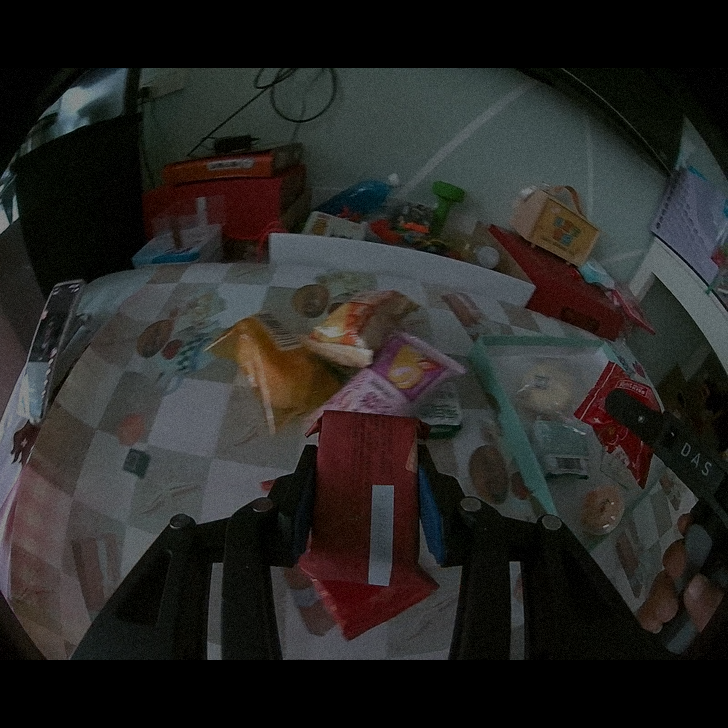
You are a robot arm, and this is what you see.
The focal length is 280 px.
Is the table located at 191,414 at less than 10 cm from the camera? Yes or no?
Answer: No
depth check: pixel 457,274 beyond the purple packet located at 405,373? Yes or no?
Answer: Yes
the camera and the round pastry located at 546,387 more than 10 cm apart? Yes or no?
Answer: Yes
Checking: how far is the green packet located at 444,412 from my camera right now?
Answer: 20.9 cm
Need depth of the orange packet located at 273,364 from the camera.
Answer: 18.7 cm
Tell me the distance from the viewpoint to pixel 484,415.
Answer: 24.2 cm
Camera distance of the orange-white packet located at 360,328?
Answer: 18.6 cm
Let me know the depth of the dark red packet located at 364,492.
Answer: 9.7 cm
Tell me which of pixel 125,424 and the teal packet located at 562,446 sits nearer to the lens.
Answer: Pixel 125,424
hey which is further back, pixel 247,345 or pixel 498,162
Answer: Pixel 498,162
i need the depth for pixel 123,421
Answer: 17.1 cm
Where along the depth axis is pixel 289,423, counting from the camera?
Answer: 20.5 cm
